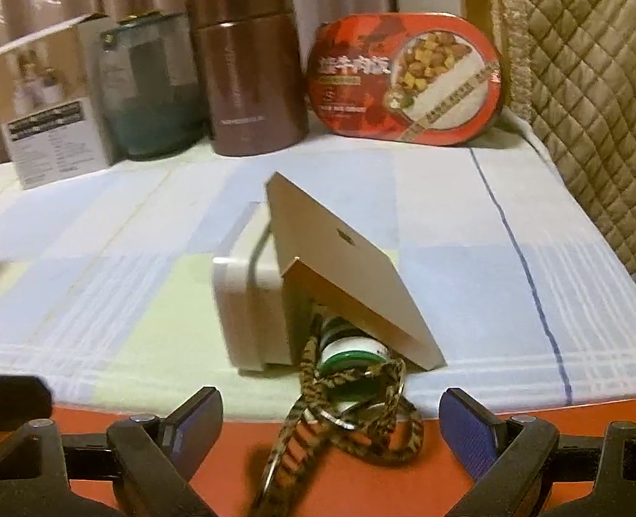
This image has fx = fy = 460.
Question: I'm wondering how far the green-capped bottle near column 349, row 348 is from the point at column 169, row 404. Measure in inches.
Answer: 3.6 in.

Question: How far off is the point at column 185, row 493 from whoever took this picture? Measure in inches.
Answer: 2.5 in.

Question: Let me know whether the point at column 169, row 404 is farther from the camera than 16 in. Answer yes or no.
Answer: No.

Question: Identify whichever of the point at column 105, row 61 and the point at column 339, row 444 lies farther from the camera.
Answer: The point at column 105, row 61.

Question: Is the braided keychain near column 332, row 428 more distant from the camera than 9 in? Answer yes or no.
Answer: No.

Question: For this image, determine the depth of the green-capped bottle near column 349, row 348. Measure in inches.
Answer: 7.0 in.

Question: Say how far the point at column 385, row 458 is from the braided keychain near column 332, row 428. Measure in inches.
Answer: 0.9 in.

